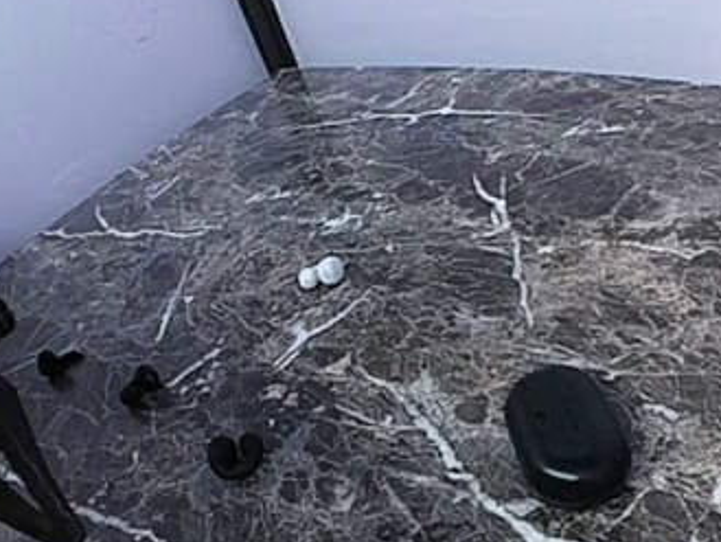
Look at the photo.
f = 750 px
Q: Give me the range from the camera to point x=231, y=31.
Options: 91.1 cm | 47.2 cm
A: 91.1 cm
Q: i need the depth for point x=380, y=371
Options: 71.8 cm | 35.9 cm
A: 35.9 cm
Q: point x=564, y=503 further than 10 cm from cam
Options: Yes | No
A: Yes
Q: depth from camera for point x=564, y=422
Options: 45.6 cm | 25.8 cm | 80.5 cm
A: 25.8 cm
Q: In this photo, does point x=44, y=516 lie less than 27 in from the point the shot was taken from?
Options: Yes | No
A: Yes
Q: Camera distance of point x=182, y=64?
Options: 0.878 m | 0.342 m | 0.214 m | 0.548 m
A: 0.878 m
